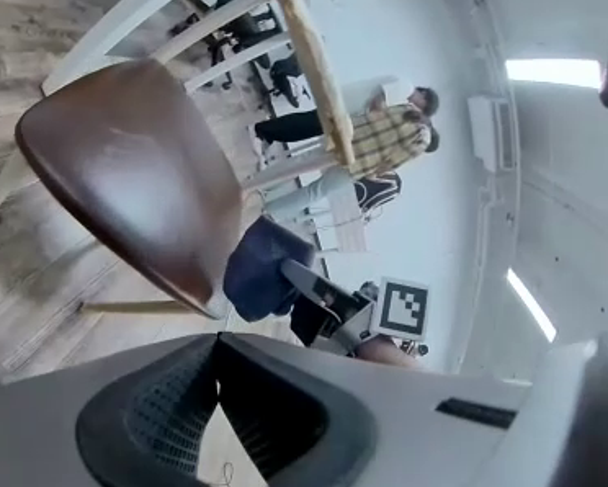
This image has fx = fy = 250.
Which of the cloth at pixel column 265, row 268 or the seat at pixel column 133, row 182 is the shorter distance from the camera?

the seat

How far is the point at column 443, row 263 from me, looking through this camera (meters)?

4.363 m

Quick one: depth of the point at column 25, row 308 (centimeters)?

30.1 cm

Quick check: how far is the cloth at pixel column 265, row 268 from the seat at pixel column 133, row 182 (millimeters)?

208 mm

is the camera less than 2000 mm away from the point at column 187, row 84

yes

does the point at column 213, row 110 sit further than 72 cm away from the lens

yes

